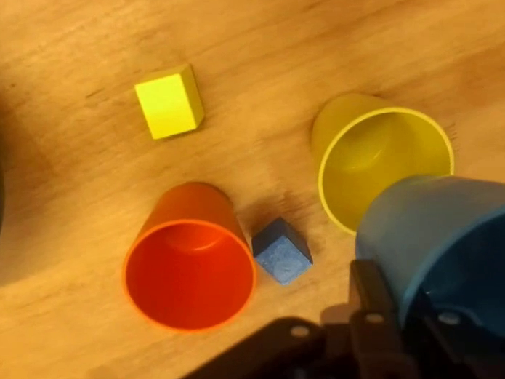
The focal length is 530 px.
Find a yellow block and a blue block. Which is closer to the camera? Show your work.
Yellow block: at (167, 92), depth ≈ 31.4 cm
Blue block: at (280, 248), depth ≈ 37.0 cm
Compare the depths: 31.4 < 37.0
Closer: yellow block
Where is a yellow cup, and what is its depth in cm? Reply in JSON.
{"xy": [381, 145], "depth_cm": 36.2}
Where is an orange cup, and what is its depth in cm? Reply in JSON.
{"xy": [190, 266], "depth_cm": 37.9}
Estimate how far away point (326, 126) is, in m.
0.310
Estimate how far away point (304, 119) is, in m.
0.361
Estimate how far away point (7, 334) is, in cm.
41.1
